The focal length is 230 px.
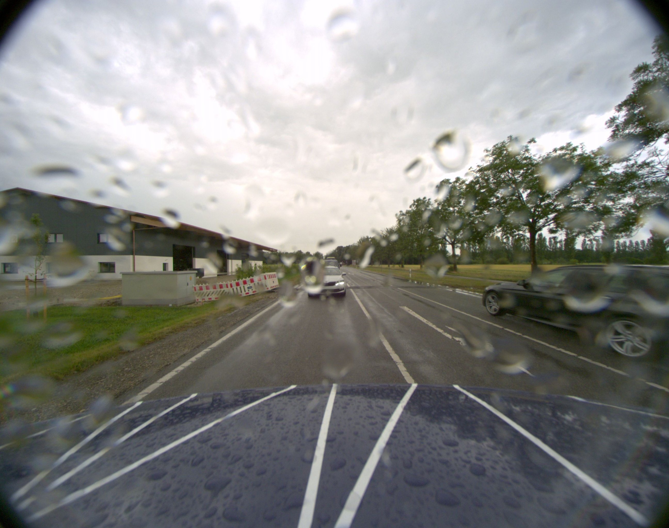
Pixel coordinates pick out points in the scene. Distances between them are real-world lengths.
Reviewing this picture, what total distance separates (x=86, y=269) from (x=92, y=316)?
26.0m

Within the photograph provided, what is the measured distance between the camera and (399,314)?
24.2ft

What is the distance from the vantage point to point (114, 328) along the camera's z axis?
830cm

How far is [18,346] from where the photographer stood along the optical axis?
21.3 feet

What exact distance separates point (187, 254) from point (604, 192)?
87.6 meters

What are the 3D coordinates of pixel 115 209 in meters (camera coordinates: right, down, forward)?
(-24.80, -6.45, 26.40)

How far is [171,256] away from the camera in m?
34.7

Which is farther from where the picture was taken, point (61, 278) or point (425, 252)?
point (425, 252)

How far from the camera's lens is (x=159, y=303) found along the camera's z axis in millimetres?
13572

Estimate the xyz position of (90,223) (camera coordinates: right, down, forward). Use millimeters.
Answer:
(-28618, -5050, 27443)

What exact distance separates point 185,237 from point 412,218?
35.8 metres

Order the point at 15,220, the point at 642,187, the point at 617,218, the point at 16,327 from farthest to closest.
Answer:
the point at 15,220, the point at 617,218, the point at 642,187, the point at 16,327

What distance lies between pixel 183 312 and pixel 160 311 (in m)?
1.10

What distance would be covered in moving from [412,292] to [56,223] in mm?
40052

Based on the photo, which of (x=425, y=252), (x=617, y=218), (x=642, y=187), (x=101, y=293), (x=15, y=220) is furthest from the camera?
(x=425, y=252)

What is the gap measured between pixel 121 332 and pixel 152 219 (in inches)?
1025

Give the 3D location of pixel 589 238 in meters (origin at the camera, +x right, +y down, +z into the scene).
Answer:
(18.82, -2.11, 17.42)

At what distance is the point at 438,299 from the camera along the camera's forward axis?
1037cm

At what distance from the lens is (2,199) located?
2716 centimetres

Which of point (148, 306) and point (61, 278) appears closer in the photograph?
point (148, 306)

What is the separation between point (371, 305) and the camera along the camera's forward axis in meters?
9.11

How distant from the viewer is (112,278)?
27.6m

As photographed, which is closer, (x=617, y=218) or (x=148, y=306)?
(x=148, y=306)
